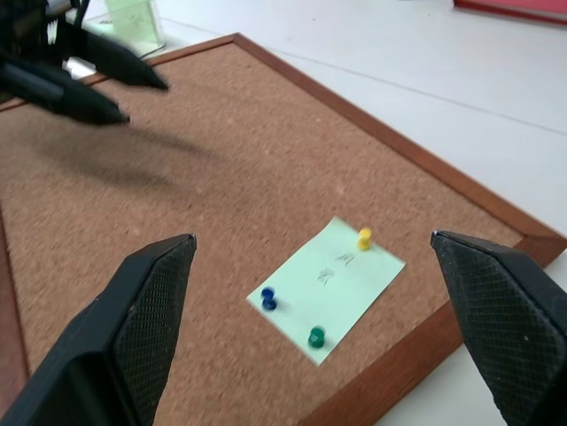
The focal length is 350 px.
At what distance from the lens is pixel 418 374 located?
0.520 feet

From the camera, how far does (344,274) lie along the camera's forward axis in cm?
19.3

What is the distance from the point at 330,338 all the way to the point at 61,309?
0.145m

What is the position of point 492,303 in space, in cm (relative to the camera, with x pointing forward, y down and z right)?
(7.5, 2.0, 4.7)

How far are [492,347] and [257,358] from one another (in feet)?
0.373

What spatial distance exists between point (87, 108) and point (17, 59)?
5.2 centimetres

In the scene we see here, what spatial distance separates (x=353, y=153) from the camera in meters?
0.267

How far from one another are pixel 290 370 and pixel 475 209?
0.530ft

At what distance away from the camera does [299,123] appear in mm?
298

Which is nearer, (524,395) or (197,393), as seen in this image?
(524,395)

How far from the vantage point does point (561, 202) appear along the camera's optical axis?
0.239 m

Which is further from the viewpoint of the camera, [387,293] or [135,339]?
[387,293]

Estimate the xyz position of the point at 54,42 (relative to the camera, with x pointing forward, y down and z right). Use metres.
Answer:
(0.238, -0.118, -0.156)

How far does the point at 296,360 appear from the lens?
0.164 metres

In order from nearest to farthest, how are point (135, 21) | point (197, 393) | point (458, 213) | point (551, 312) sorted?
point (551, 312) < point (197, 393) < point (458, 213) < point (135, 21)

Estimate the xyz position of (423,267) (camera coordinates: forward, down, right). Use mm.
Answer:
(197, 32, 83)

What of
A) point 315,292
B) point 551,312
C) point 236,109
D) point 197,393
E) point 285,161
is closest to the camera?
point 551,312

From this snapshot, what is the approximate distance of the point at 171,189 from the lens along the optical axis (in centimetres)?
24.4

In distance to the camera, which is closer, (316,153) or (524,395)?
(524,395)

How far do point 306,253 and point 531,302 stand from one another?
0.144m

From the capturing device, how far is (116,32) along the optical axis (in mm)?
419

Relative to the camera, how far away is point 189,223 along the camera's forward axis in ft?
0.727

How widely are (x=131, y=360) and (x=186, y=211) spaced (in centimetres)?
17.2
